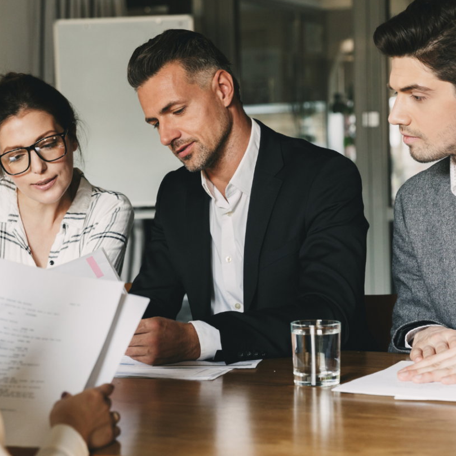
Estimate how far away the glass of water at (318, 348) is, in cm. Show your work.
Edge pixels: (316, 319), (316, 386)
Real size ≈ 11.3 cm
Size in the image = 386 - 319 = 67 px
Focal length ≈ 760 px
Distance = focal length × real size / size in the image = 760 × 11.3 / 67 = 128.2 cm
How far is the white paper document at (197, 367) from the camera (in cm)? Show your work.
Edge pixels: (119, 363), (255, 367)
Real size ≈ 26.6 cm
Size in the image = √((255 - 119)² + (367 - 363)²) = 136 px
Distance = focal length × real size / size in the image = 760 × 26.6 / 136 = 148.6 cm
